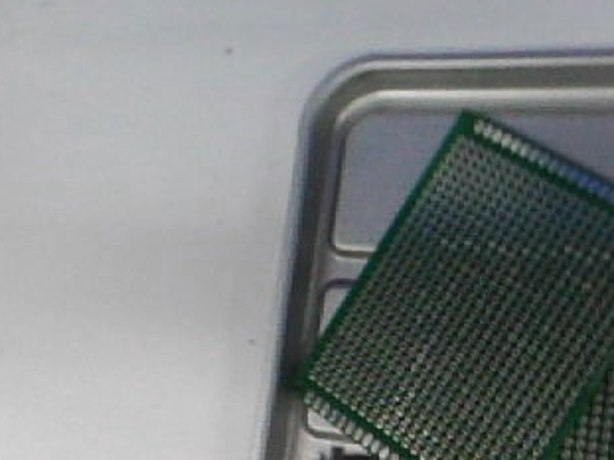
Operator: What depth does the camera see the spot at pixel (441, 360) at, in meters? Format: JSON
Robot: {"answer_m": 0.226}
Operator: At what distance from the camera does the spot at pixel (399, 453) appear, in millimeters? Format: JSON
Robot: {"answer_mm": 224}
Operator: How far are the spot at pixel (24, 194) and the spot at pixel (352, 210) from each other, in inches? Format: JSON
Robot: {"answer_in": 4.1}
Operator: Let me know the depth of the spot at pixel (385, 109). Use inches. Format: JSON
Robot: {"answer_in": 9.8}
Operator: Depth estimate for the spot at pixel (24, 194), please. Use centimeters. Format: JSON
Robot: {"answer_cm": 28.9}
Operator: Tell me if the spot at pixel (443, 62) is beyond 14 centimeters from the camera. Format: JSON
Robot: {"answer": true}
